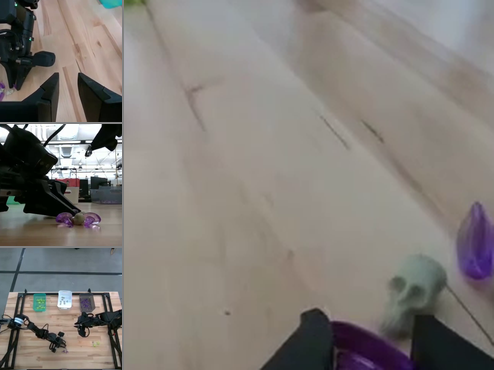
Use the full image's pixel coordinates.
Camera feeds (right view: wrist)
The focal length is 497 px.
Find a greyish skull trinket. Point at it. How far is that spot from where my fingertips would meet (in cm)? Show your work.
Where the fingertips would meet: at (374, 338), depth ≈ 11.0 cm
Greyish skull trinket: at (416, 288), depth ≈ 11.5 cm
Forward = object depth − fingertip depth = 11.5 − 11.0 = 0.5 cm
Right of the fingertips ≈ 1.0 cm
Down from the fingertips ≈ -1.1 cm
Distance = √(forward² + right² + down²) = √(0.5² + 1.0² + (-1.1)²) = 1.6 cm
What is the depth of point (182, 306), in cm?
12.1
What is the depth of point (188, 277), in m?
0.127
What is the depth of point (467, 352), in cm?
8.6
